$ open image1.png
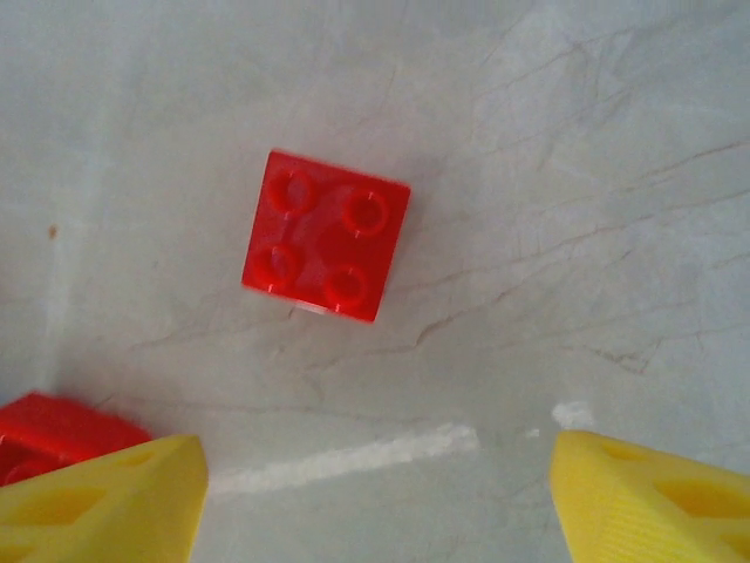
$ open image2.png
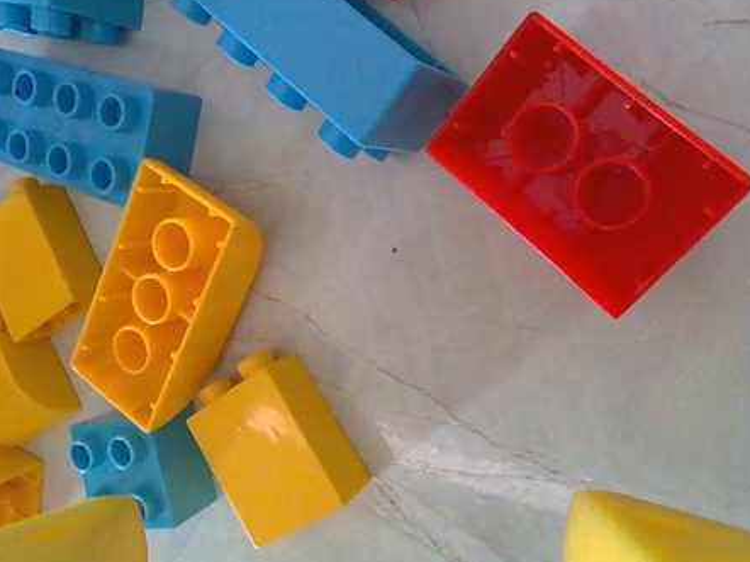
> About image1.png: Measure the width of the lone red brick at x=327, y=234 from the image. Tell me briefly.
0.031 m
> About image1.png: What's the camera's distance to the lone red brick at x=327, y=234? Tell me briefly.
It's roughly 0.098 m from the lens.
